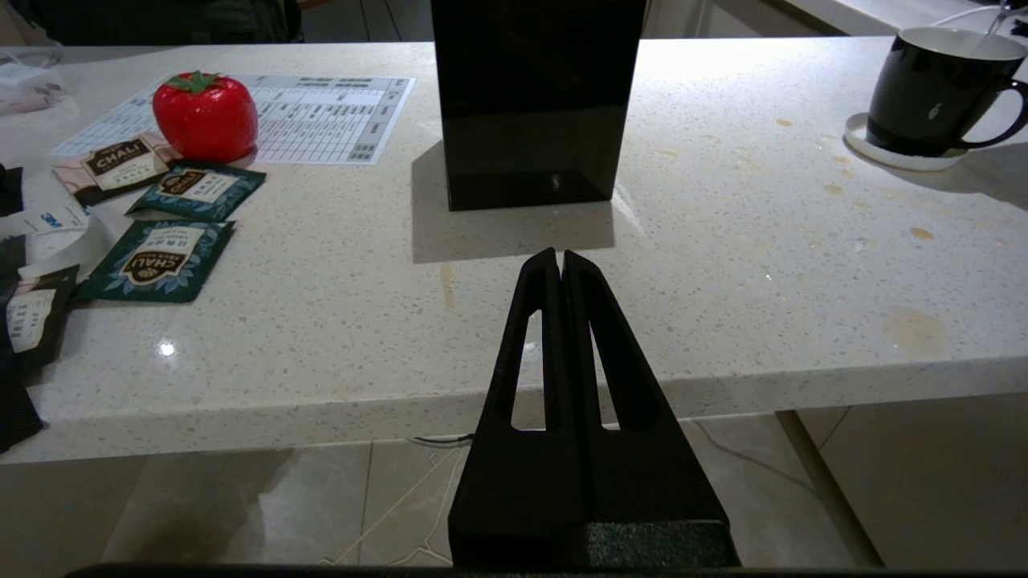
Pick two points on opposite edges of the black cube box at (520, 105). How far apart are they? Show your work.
True size ~ 12.9 cm
Opposite edges: (441, 105), (627, 105)
Apparent size = 627 - 441 = 186 px
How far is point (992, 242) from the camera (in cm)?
39.6
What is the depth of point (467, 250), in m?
0.378
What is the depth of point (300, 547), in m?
1.056
